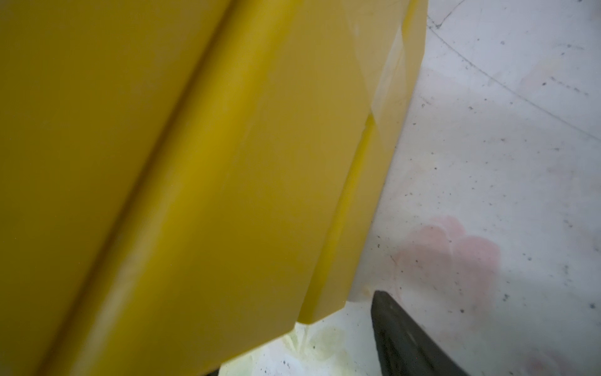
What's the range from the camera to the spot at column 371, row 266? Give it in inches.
5.9
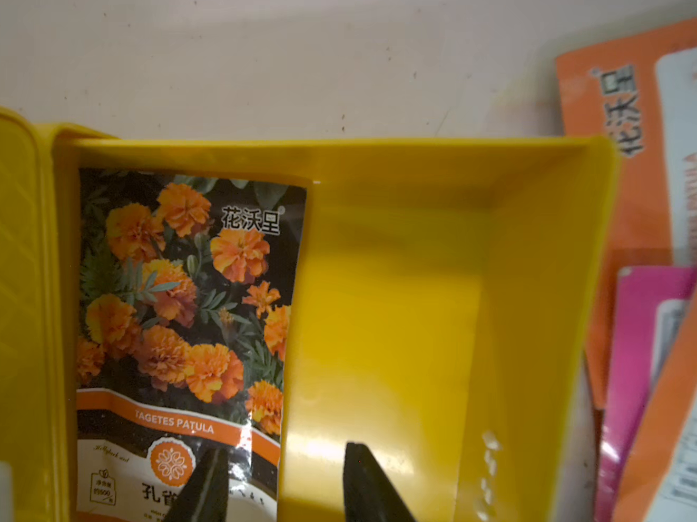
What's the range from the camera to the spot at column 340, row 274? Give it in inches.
6.0
